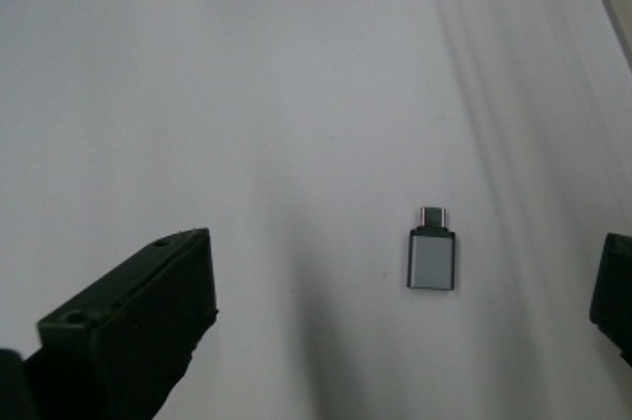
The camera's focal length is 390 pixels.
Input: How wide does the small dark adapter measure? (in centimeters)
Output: 1.3 centimetres
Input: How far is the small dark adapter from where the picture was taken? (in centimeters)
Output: 12.3 centimetres
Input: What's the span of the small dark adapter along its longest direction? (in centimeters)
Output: 2.7 centimetres
